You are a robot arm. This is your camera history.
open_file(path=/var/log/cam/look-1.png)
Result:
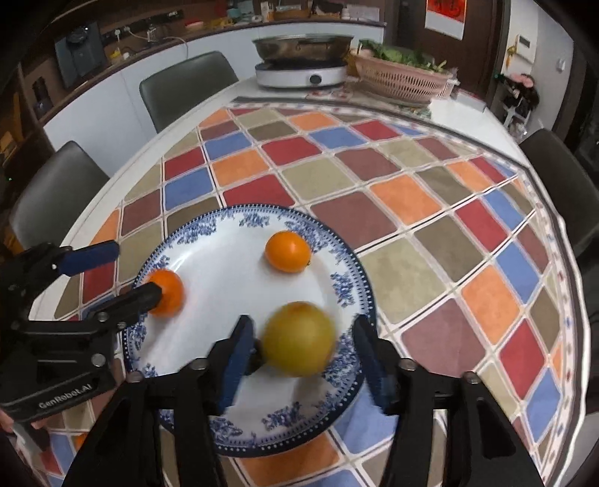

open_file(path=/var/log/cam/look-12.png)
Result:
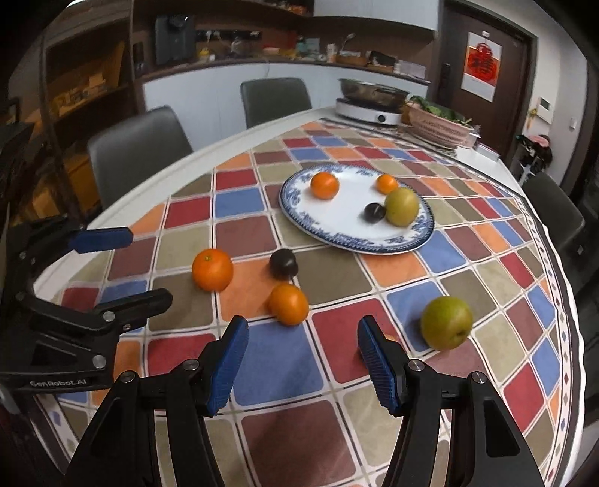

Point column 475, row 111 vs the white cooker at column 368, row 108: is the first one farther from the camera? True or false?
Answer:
True.
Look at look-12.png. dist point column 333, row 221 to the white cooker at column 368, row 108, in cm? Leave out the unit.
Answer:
57.6
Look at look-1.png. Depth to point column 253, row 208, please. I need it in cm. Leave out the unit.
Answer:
21.9
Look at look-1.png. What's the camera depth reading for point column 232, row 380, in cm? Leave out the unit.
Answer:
7.2
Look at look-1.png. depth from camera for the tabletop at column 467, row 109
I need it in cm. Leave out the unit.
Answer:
46.6
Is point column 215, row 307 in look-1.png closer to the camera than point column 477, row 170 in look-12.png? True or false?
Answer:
True.
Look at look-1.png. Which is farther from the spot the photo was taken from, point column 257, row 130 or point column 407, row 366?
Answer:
point column 257, row 130
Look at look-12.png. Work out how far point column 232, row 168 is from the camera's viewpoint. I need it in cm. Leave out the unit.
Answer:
38.6
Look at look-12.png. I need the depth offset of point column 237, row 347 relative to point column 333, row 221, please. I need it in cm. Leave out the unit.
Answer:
-18.2
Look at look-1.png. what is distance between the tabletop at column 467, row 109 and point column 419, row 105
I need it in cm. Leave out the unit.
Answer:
27.5
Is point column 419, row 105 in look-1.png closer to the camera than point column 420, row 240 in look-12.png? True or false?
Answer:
False.
